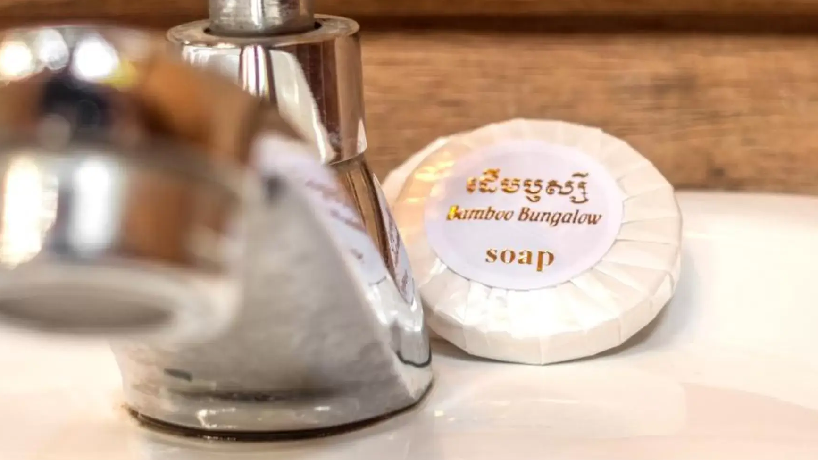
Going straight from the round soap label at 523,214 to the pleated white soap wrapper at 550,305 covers 1.9 centimeters.
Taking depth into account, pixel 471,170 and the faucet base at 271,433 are 6.8 centimeters apart.
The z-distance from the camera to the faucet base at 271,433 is 24.3 centimeters.
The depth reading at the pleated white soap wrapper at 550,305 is 26.9 centimeters.
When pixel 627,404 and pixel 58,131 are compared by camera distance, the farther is pixel 627,404.
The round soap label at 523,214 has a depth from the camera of 27.7 centimeters.
